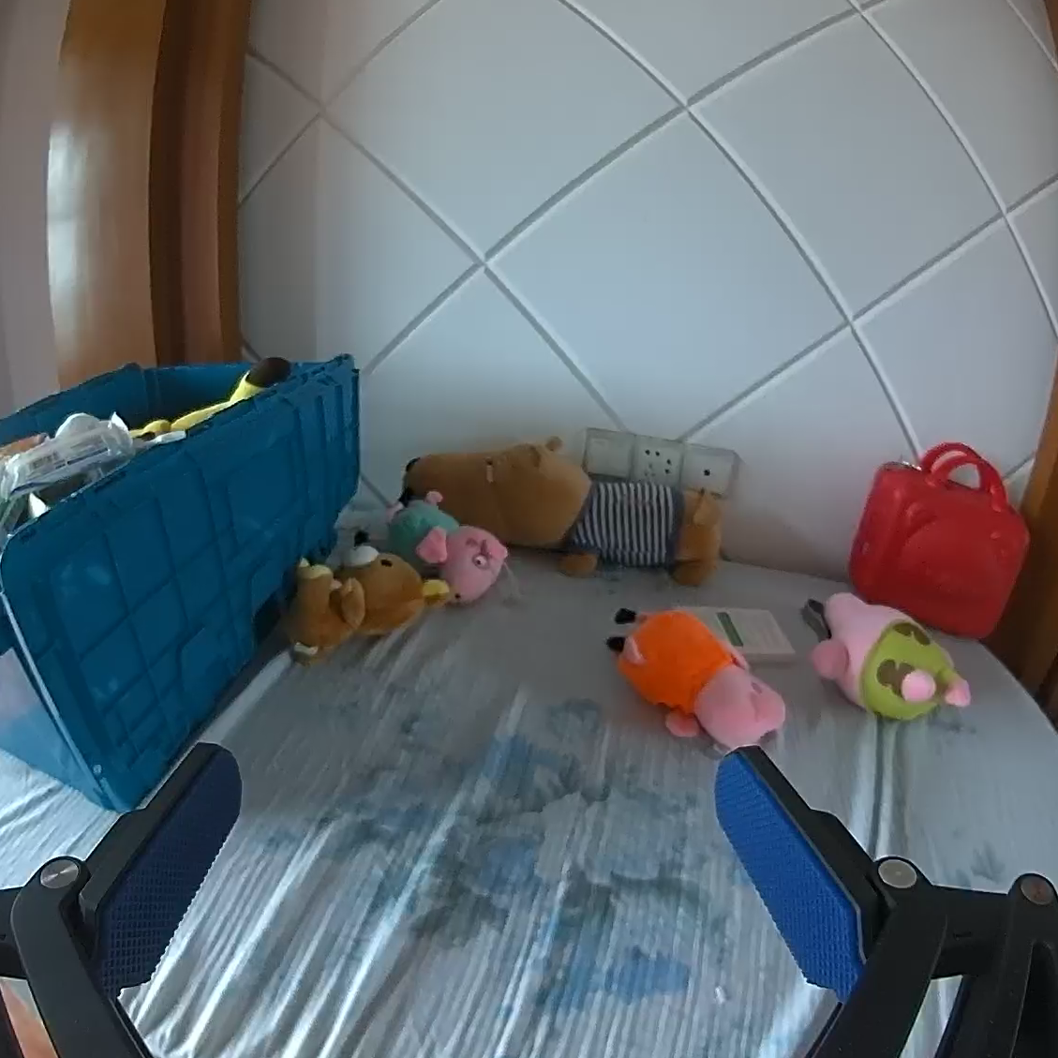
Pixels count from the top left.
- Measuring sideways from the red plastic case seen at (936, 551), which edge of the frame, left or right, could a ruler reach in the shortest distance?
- right
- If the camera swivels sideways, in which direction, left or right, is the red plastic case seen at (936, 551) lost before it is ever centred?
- left
